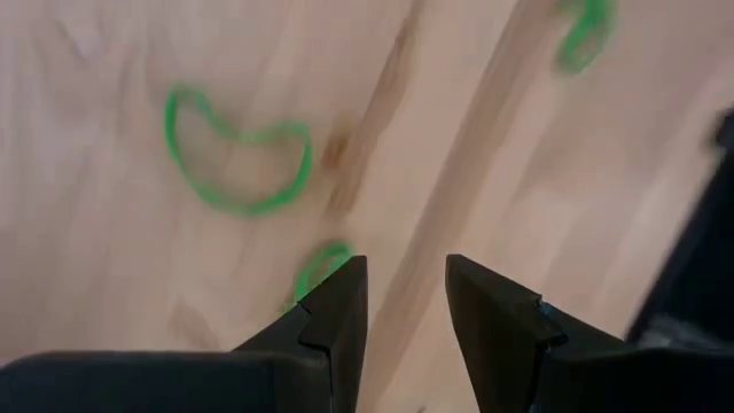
The actual distance between pixel (377, 149) and pixel (384, 257) is close to 0.05 m.
The actual distance between pixel (569, 168) and pixel (522, 263) is close to 0.06 m.
The actual distance between pixel (389, 256) and pixel (681, 111) is close to 0.21 m.
The depth at pixel (681, 111) is 0.23 m.
Pixel (384, 257) is at a depth of 0.19 m.
Of the two, pixel (377, 149) and pixel (569, 168), the one nearest the camera is pixel (377, 149).
Relative to the camera, pixel (522, 263) sits at a depth of 0.22 m.
The camera sees pixel (389, 256) at a depth of 0.19 m.
